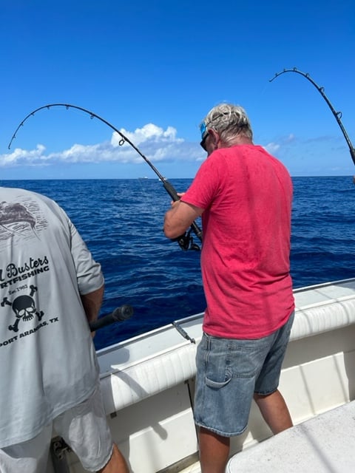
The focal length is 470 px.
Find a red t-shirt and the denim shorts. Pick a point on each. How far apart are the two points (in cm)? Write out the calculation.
Red t-shirt: at (245, 241), depth: about 163.9 cm
Denim shorts: at (235, 378), depth: about 170.0 cm
Offset in the image plane: about 49.2 cm
Depth offset = 170.0 - 163.9 = 6.1 cm
Total distance = sqrt(offset in the image plane^2 + depth offset^2) = sqrt(49.2^2 + 6.1^2) = 49.6 cm
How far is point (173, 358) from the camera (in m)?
2.033
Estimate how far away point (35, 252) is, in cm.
146.6
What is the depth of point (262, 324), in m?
1.694
